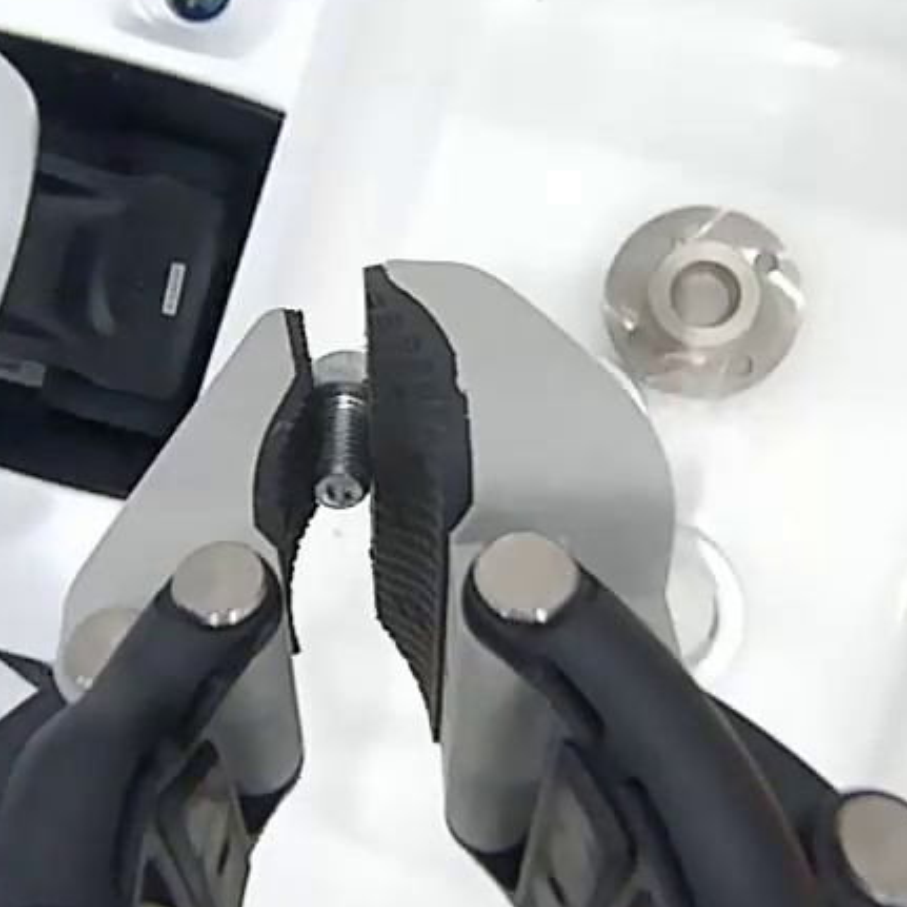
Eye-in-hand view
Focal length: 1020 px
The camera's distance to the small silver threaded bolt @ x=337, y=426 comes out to 124 mm.
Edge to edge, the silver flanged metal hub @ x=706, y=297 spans 56 mm.
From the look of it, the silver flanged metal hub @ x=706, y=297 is 281 mm from the camera.
